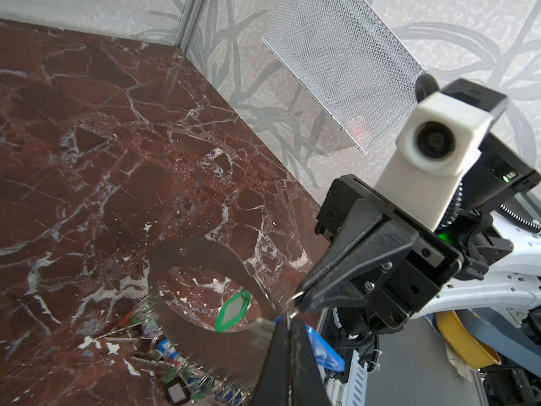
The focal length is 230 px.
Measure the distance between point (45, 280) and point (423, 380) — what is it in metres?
0.696

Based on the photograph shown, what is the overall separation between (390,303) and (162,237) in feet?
1.017

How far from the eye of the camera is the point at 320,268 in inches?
4.96

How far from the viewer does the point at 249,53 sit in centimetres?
65.4

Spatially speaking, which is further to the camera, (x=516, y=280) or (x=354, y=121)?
(x=354, y=121)

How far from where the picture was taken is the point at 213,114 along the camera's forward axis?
1.967ft

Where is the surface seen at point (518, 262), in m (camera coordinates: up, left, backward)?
(-0.066, -0.294, -0.245)

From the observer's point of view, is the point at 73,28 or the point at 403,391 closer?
the point at 403,391

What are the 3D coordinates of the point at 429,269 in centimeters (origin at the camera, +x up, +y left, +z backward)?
(-4.4, -11.2, -15.1)

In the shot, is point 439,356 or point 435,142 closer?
point 435,142

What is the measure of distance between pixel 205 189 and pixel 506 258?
17.91 inches

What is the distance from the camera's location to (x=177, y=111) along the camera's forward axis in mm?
524

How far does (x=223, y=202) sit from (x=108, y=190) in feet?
0.579

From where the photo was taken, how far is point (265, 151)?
0.645m

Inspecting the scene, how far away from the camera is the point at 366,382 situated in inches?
15.87

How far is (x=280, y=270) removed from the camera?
1.447 feet

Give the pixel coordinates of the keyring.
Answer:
[178, 391]

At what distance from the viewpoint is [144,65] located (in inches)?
21.45
